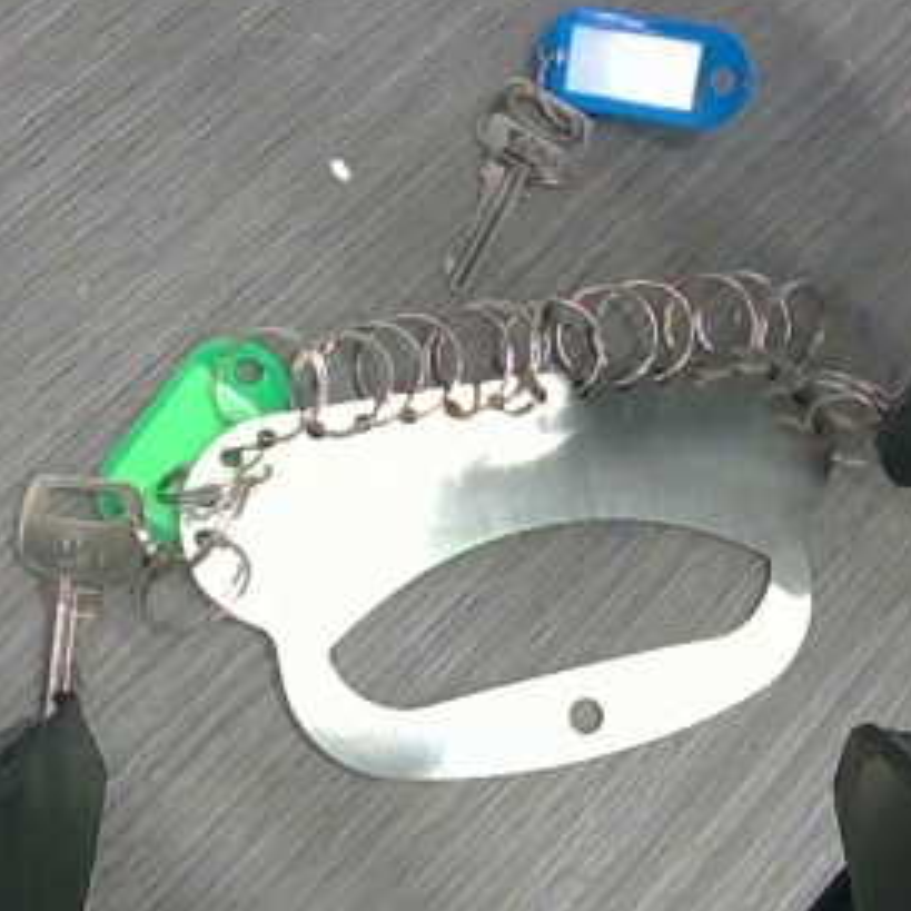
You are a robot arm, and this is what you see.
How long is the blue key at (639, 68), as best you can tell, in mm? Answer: Approximately 49 millimetres.
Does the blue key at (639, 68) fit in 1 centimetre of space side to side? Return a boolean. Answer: False
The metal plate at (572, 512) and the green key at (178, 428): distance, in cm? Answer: Roughly 8.4 centimetres in a straight line.
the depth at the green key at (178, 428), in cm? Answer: Around 26.1 centimetres.
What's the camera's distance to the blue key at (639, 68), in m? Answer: Estimated at 0.292 metres.
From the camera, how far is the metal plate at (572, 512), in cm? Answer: Its depth is about 28.5 centimetres.
